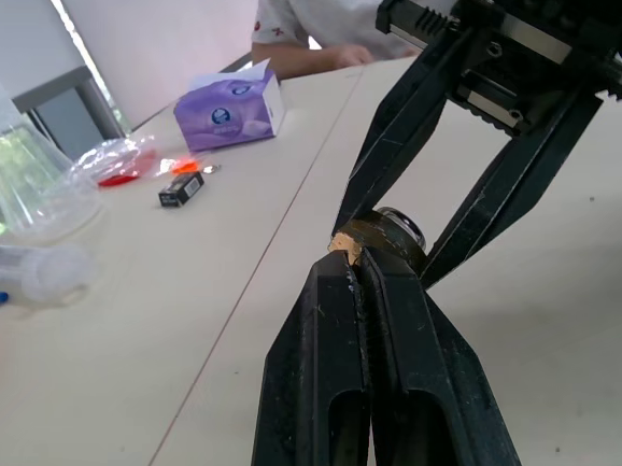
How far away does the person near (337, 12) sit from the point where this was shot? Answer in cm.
about 86.9 centimeters
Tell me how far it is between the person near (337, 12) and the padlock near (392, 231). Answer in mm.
about 891 millimeters
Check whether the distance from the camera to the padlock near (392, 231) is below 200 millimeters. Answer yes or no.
yes
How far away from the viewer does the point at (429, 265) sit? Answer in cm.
about 11.2 centimeters
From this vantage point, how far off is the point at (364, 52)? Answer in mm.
about 785 millimeters
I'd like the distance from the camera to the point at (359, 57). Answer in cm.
about 78.7 centimeters
